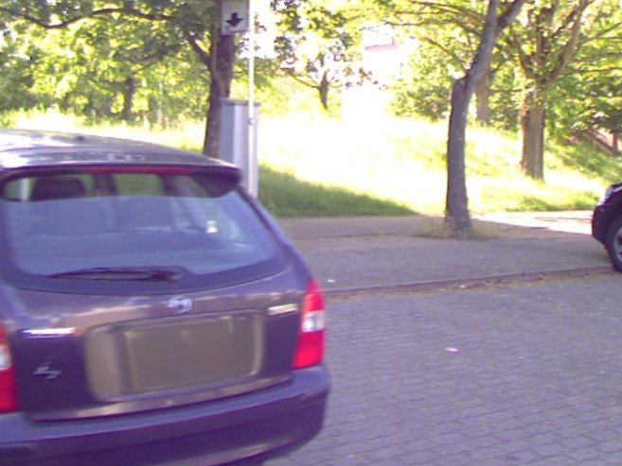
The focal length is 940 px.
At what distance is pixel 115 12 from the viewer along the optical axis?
1748 cm

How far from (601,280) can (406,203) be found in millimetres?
7800

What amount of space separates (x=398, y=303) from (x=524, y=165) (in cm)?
1528

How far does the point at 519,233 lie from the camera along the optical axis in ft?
43.9

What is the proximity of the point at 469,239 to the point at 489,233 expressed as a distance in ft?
2.66

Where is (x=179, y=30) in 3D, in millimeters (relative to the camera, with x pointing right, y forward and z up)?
(-2376, 16534, 3495)

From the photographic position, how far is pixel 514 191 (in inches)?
799

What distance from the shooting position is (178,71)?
139ft

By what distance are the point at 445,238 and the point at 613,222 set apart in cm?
209

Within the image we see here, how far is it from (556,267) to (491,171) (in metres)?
13.4

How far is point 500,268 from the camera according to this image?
32.7 feet

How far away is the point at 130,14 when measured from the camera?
51.7 feet

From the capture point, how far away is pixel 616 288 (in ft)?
31.5

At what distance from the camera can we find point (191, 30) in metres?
16.0

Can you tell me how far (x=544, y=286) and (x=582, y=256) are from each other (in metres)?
1.99

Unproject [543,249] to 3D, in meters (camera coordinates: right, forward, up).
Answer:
(2.73, 11.67, -0.16)

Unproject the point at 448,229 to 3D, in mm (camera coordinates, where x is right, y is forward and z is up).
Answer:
(1845, 13241, 73)

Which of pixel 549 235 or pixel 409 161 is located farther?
pixel 409 161

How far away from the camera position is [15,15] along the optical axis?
682 inches
